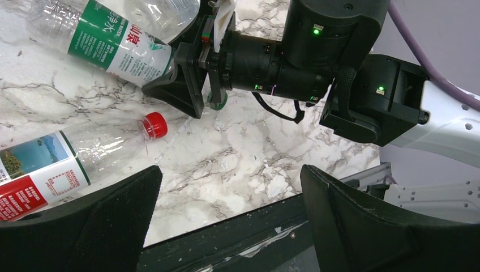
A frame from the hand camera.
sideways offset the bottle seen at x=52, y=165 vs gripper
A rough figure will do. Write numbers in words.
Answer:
Left six inches
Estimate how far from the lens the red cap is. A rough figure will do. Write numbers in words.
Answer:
Eleven inches
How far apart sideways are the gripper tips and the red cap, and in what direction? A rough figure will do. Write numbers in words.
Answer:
Left four inches
